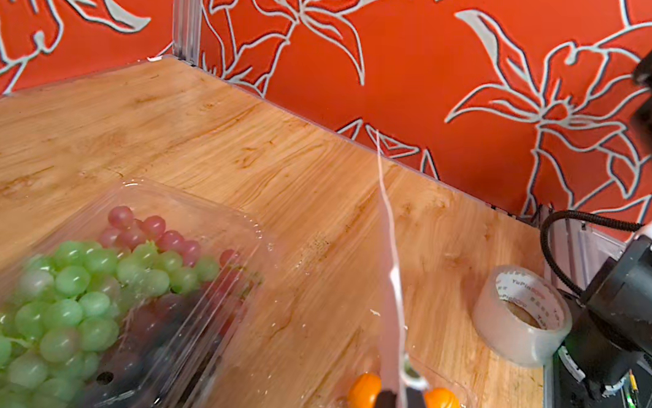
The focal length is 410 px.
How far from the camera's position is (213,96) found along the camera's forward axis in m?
0.713

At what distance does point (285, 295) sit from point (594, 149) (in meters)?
0.538

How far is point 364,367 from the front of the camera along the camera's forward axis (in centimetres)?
37.7

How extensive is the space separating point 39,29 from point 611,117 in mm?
838

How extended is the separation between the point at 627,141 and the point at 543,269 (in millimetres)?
253

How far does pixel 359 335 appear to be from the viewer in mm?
402

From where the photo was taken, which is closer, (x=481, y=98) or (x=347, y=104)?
(x=481, y=98)

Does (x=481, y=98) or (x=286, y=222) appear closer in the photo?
(x=286, y=222)

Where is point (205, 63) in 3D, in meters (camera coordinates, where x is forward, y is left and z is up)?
(0.867, 0.235, 0.268)

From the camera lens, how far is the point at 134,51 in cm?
76.6

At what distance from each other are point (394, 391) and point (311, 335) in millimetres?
314

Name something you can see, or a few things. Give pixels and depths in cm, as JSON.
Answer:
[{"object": "grape box", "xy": [51, 329], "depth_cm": 27.6}]

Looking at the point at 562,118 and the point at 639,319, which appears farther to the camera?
the point at 562,118

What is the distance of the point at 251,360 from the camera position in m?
0.366

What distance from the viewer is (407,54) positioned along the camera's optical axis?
679mm

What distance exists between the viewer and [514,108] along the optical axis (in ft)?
2.100

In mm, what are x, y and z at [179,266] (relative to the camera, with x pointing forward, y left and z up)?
(343, 109, -44)

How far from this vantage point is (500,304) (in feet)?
1.333
